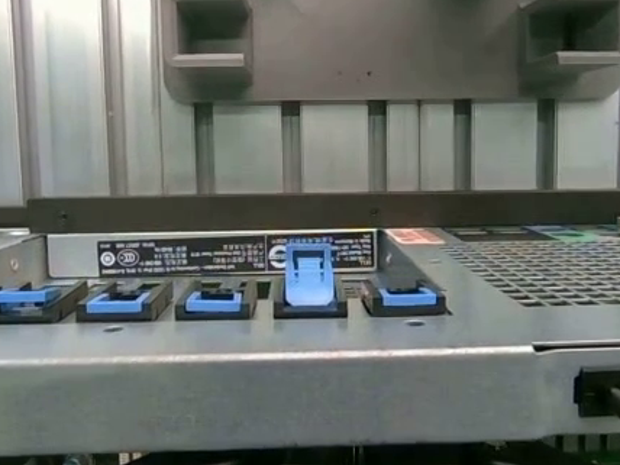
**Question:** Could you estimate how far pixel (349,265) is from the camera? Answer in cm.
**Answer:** 24.8

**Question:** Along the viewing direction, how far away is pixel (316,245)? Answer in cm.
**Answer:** 14.3

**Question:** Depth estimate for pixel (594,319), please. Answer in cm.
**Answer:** 11.4

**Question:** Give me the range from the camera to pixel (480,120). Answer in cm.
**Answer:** 26.3

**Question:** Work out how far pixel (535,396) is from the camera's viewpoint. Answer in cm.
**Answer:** 10.0

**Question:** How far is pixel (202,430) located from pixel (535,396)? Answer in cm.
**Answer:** 5.8

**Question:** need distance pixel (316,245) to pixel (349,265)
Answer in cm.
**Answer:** 10.7

